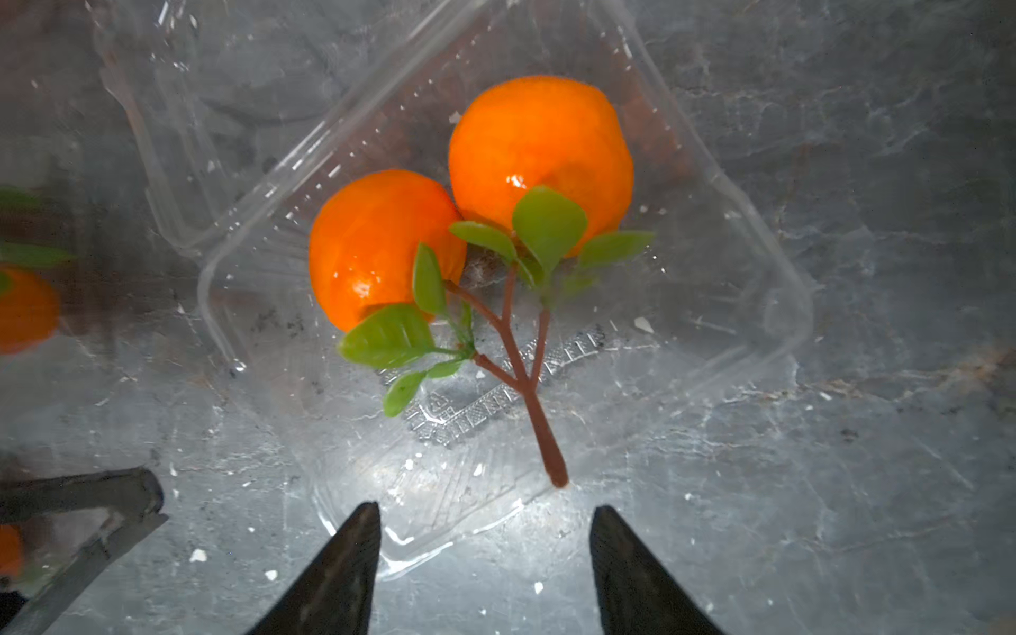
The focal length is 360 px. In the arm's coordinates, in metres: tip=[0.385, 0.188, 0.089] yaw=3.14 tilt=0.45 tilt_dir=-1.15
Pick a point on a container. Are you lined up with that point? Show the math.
Container: pixel (693, 314)
Where the gripper would land: (523, 422)
Offset right in the image ≈ 0.073 m
Offset up in the image ≈ 0.050 m
Image right, in the arm's axes = (cos(yaw), sin(yaw)) = (cos(3.14), sin(3.14)) = (-1.000, 0.002)
Image up, in the arm's axes = (-sin(yaw), cos(yaw)) = (-0.002, -1.000)
Move = offset right × image right + offset up × image up = 0.073 × (-1.000, 0.002) + 0.050 × (-0.002, -1.000) = (-0.073, -0.050) m
Goal = tip + move = (0.385, 0.188) + (-0.073, -0.050) = (0.312, 0.138) m
Length of the move = √((-0.073)² + (-0.050)²) = 0.088 m
Lined up (within 0.02 m)? 0.088 ≥ 0.02, so no
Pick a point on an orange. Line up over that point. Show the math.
Orange: pixel (393, 210)
Where the gripper would land: (523, 422)
Offset right in the image ≈ -0.039 m
Offset up in the image ≈ 0.084 m
Image right, in the arm's axes = (cos(yaw), sin(yaw)) = (cos(3.14), sin(3.14)) = (-1.000, 0.002)
Image up, in the arm's axes = (-sin(yaw), cos(yaw)) = (-0.002, -1.000)
Move = offset right × image right + offset up × image up = -0.039 × (-1.000, 0.002) + 0.084 × (-0.002, -1.000) = (0.039, -0.084) m
Goal = tip + move = (0.385, 0.188) + (0.039, -0.084) = (0.424, 0.104) m
Length of the move = √(0.039² + (-0.084)²) = 0.093 m
Already lined up (within 0.02 m)? 0.093 ≥ 0.02, so no
